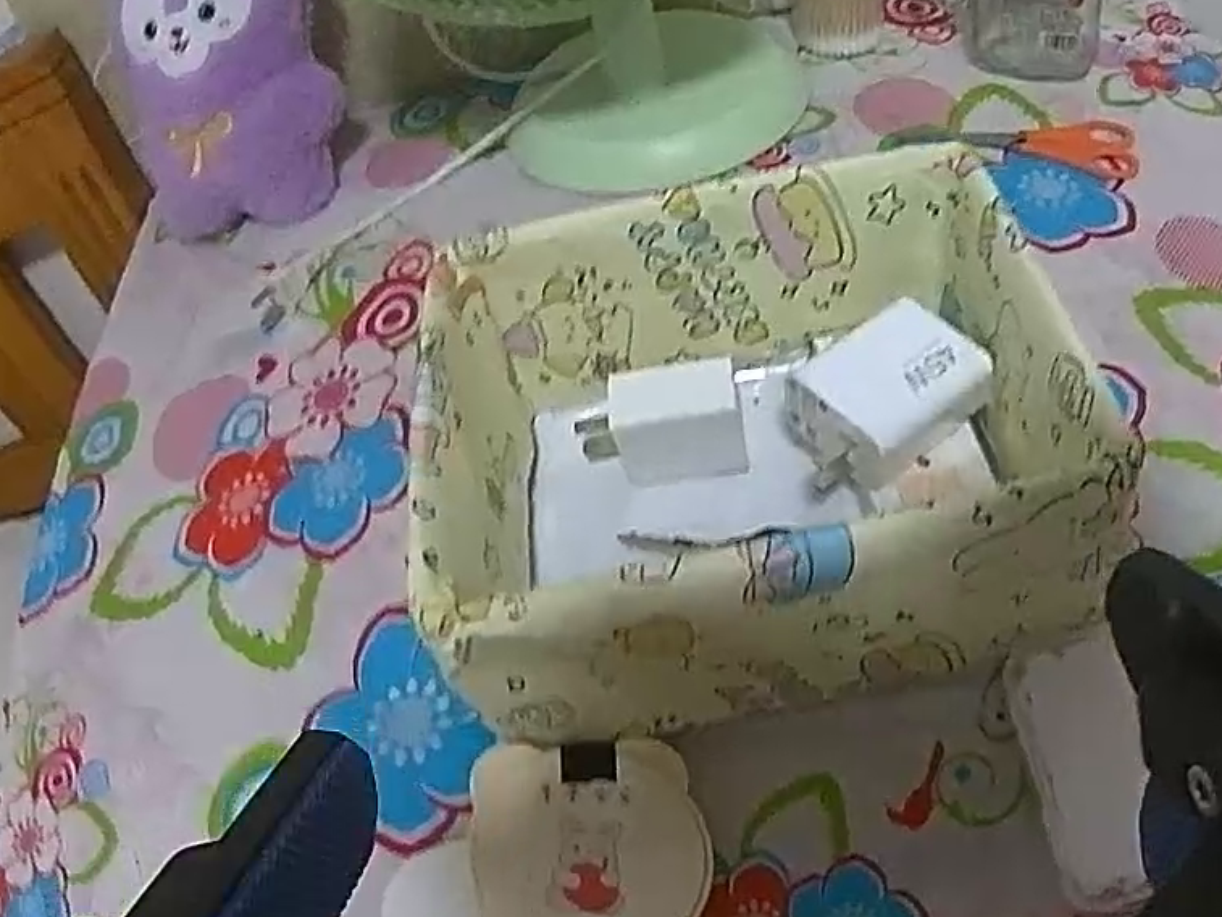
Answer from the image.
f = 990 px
For a robot that picked up the purple plush toy, which way would it carry it to reach the yellow cartoon-print fabric bin seen at (x=743, y=265), left or right in the frame?

right

Would the gripper, opening to 0.095 meters, be too small for the yellow cartoon-print fabric bin seen at (x=743, y=265)?

Yep.

When the purple plush toy is moved to the yellow cartoon-print fabric bin seen at (x=743, y=265), is the motion up or down in the image?

down

